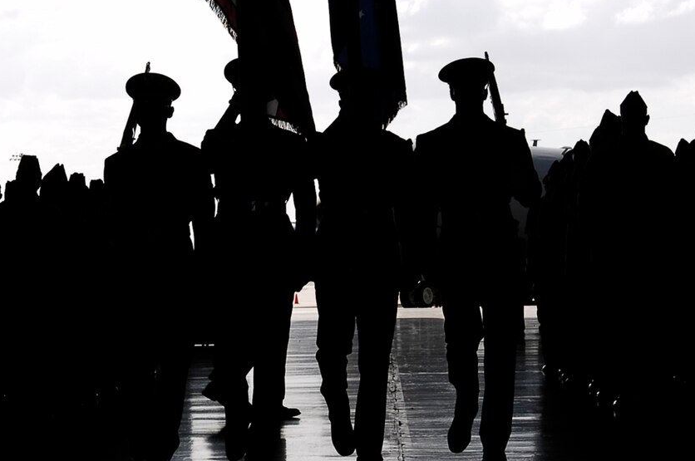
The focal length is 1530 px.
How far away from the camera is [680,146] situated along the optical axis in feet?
34.8

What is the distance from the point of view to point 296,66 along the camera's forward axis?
9.75m

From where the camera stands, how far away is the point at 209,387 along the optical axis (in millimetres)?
9480

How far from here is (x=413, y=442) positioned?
817cm

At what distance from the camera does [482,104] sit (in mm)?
6966

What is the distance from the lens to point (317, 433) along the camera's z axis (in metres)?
8.86

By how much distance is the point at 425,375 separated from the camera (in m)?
12.6

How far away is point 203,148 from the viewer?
284 inches
